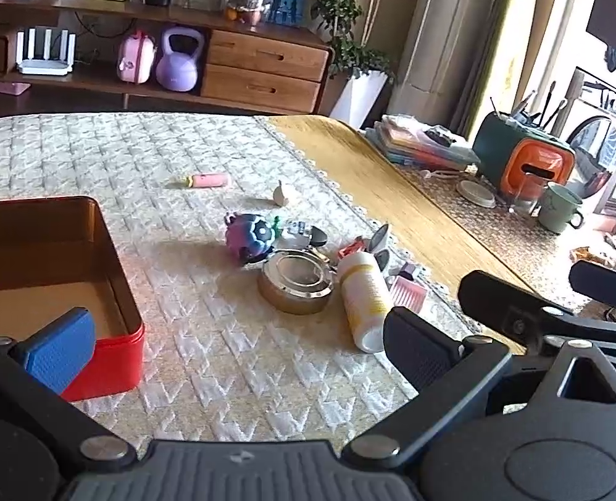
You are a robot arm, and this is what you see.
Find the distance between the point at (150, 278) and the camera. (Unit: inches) 16.6
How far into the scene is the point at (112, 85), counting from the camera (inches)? 65.3
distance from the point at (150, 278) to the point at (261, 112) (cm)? 167.6
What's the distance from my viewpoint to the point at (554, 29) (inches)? 63.9
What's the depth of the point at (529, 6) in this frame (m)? 1.572
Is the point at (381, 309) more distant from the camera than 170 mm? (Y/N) Y
